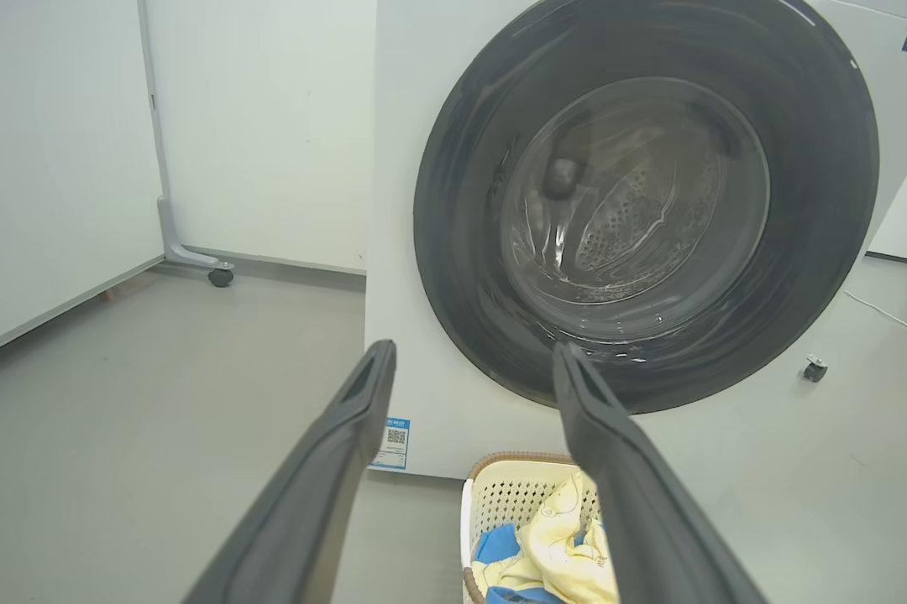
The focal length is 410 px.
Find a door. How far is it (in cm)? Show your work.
Location: (818, 252)
Edges: (413, 207), (873, 207)
Span in pixels = 873 - 413 = 460 px
Actual span ~ 47.7 cm
Depth = focal length * actual span / span in pixels = 410 * 47.7 / 460 = 42.5 cm
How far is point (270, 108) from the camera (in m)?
1.04
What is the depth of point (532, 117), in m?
0.42
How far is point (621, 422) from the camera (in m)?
0.08
